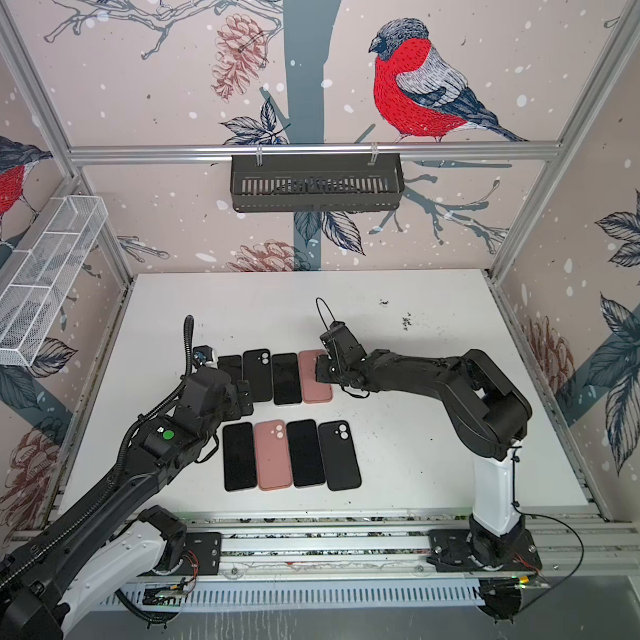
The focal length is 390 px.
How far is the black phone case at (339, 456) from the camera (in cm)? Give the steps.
Physical span ≈ 14.9 cm
Edge pixels: (333, 421), (345, 490)
Apparent span = sqrt((345 - 333)^2 + (490 - 421)^2) = 70 px
Depth = focal length * physical span / apparent span = 390 * 14.9 / 70 = 83.0 cm
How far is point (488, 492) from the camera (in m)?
0.604
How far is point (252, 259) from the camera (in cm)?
125.9
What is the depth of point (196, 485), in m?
0.831
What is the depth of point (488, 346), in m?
1.073
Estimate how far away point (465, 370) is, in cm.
58.5
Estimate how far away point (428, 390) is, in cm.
61.0
